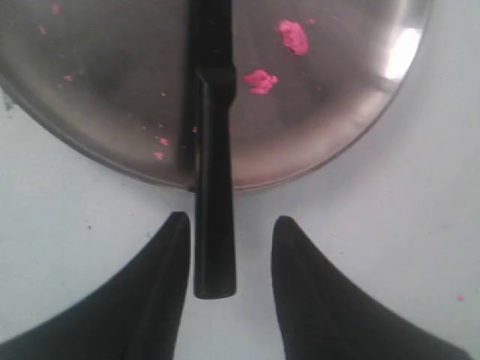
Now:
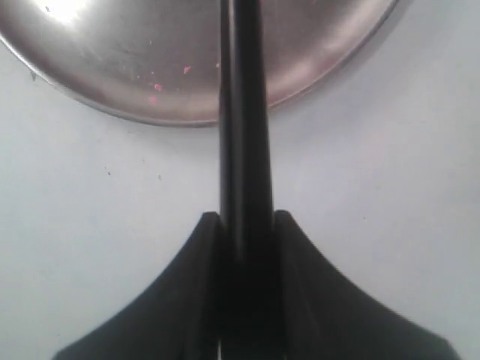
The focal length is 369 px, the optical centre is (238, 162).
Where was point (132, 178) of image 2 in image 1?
[117, 233]
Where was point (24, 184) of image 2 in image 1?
out of view
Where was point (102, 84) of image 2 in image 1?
[104, 132]
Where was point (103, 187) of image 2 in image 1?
[81, 243]
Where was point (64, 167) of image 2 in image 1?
[34, 218]
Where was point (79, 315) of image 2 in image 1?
out of view
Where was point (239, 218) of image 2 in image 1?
moved
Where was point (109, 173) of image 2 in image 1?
[90, 227]
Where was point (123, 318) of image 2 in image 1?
on the gripper
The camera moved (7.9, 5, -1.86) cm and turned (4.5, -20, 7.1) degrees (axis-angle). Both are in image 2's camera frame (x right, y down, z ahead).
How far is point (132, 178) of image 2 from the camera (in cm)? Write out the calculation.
Same point in image 1: (117, 233)
Lens distortion: small
With the camera's turn undone = (117, 233) rotated by (-4.5, 20, -7.1) degrees = (260, 266)
Shift in x = 260 - 132 = 128 px
Pixels from centre = 260 - 238 = 22 px
Depth = (focal length · move right - pixels from centre · move ahead) / shift = (369 · 7.9 - 22 · (-1.86)) / 128 = (2915.1 - (-40.92)) / 128 = 2956.02 / 128 = 23.1 cm
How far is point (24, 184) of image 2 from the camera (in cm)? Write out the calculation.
Same point in image 1: out of view, so can't triangulate
Depth by eye ≈ 23.0 cm
